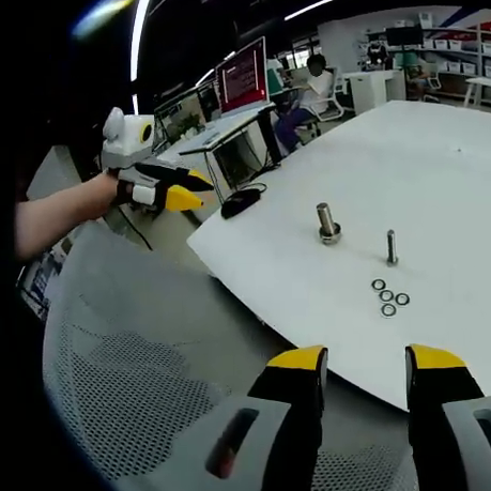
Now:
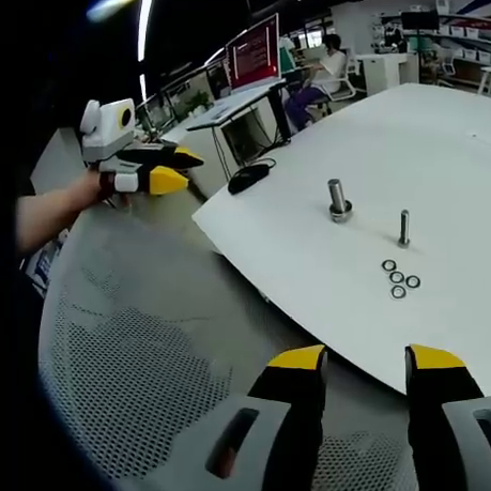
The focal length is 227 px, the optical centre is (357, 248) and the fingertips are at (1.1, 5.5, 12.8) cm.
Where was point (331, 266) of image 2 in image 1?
[322, 288]
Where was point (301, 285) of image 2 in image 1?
[294, 307]
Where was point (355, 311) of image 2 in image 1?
[348, 331]
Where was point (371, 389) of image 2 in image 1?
[368, 406]
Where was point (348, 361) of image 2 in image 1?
[344, 379]
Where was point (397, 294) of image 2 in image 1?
[387, 312]
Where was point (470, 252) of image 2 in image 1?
[457, 266]
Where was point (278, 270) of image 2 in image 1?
[272, 293]
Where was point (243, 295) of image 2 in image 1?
[239, 319]
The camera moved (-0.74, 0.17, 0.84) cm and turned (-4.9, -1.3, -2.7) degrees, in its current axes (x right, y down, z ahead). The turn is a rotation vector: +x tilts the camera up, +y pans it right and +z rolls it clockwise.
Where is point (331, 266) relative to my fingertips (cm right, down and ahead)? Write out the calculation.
In image 1: (322, 288)
Lens distortion: small
With the camera's turn undone = (322, 288) rotated by (4.9, 1.3, 2.7) degrees = (326, 267)
Shift in x = 326 - 331 = -5 px, too small to triangulate
Estimated depth: about 29.9 cm
Right of the camera = (x - centre x) * depth / focal length = (331 - 357) * 29.9 / 227 = -3.4 cm
Down from the camera = (y - centre y) * depth / focal length = (266 - 248) * 29.9 / 227 = 2.4 cm
From the fingertips = (right, down, depth) - fingertips = (-3.4, 2.4, 29.9) - (1.1, 5.5, 12.8) = (-4.5, -3.1, 17.1) cm
Between the fingers? no
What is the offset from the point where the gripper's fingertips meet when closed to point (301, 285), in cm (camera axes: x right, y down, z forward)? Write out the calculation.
In image 1: (294, 307)
Lens distortion: small
With the camera's turn undone = (294, 307) rotated by (4.9, 1.3, 2.7) degrees = (298, 284)
Shift in x = 298 - 301 = -3 px, too small to triangulate
Estimated depth: about 28.7 cm
Right of the camera: about -7.3 cm
Down from the camera: about 4.8 cm
From the fingertips = (right, down, depth) - fingertips = (-7.3, 4.8, 28.7) - (1.1, 5.5, 12.8) = (-8.4, -0.7, 15.9) cm
Between the fingers? no
